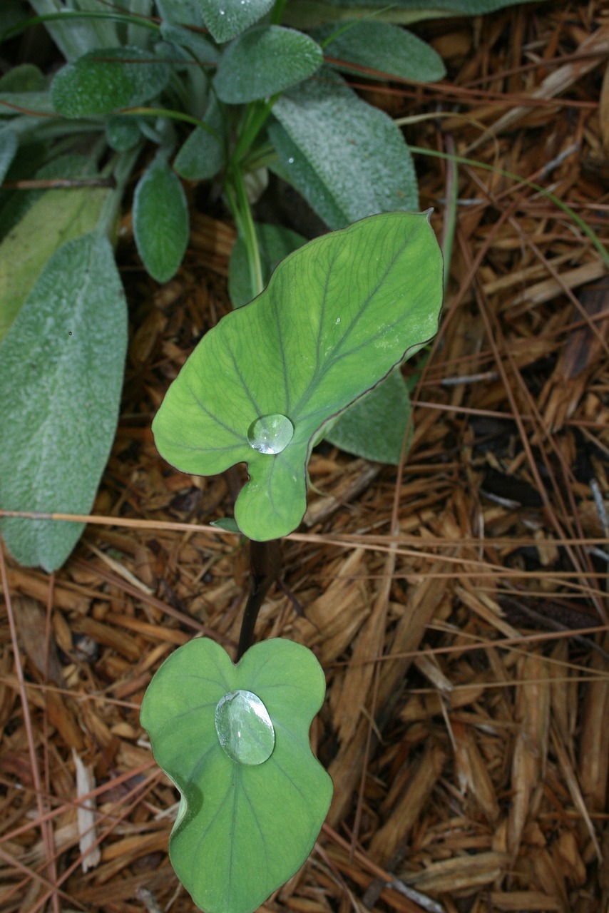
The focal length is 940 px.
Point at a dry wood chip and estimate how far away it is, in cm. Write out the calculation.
Location: (528, 742)
Opposite edges: (515, 854), (539, 655)
Span in pixels = sqrt((539 - 515)^2 + (854 - 655)^2) = 200 px
Real span ≈ 7.3 cm
Distance from the camera = focal length * real span / span in pixels = 940 * 7.3 / 200 = 34.3 cm
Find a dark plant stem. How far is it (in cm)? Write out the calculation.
Location: (258, 586)
Opposite edges: (237, 662), (271, 538)
Span in pixels = sqrt((271 - 237)^2 + (662 - 538)^2) = 129 px
Real span ≈ 3.8 cm
Distance from the camera = focal length * real span / span in pixels = 940 * 3.8 / 129 = 27.7 cm
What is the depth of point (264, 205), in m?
0.420
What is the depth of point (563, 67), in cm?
41.6
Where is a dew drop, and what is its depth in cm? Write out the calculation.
Location: (244, 727)
Opposite edges: (230, 691), (257, 763)
Span in pixels = sqrt((257 - 230)^2 + (763 - 691)^2) = 77 px
Real span ≈ 2.1 cm
Distance from the camera = focal length * real span / span in pixels = 940 * 2.1 / 77 = 25.6 cm
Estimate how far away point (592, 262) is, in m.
0.398
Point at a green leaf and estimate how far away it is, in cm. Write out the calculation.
Location: (300, 361)
Opposite edges: (205, 473), (426, 215)
Span in pixels = sqrt((426 - 205)^2 + (473 - 215)^2) = 340 px
Real span ≈ 8.7 cm
Distance from the camera = focal length * real span / span in pixels = 940 * 8.7 / 340 = 24.1 cm
